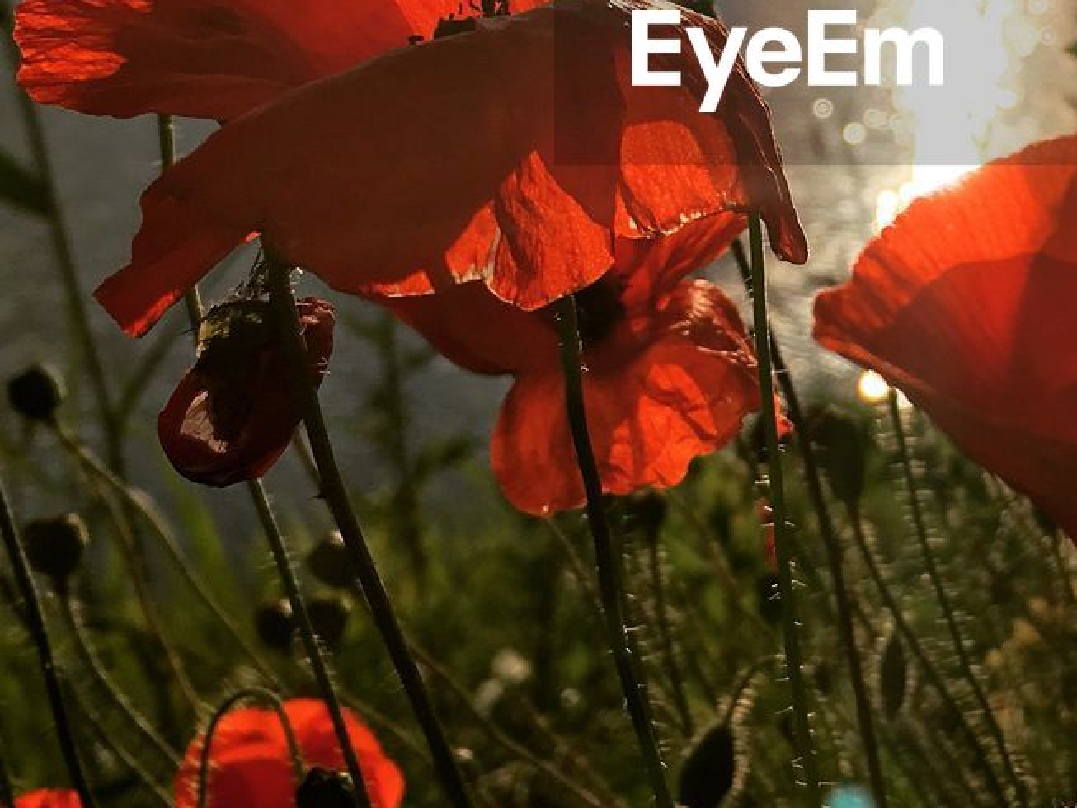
Operator: How far back from the lens is the poppy petal located at (x=464, y=169) in mm? Format: JSON
Robot: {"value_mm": 274}
Operator: From the camera, how far is the poppy bud located at (x=243, y=393) in mm? Format: JSON
Robot: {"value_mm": 298}
Operator: What distance separates pixel (x=968, y=352) from the camera in mm? Format: JSON
Robot: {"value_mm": 252}
Operator: How much distance separates the camera from pixel (x=50, y=68) in mm? Format: JSON
Robot: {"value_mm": 311}
Operator: Tell me the distance between the camera and pixel (x=459, y=65). [mm] Format: JSON
Robot: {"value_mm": 274}
Operator: Measure the poppy petal located at (x=464, y=169) to the poppy bud located at (x=243, y=393), straight line. [mm] Format: JSON
Robot: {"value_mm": 41}
Operator: Using depth, how far is pixel (x=50, y=68) from pixel (x=459, y=65) in mm? Format: JSON
Robot: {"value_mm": 58}
Operator: In this picture, how far from the camera is pixel (x=634, y=60) in mm? Format: JSON
Robot: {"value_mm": 286}
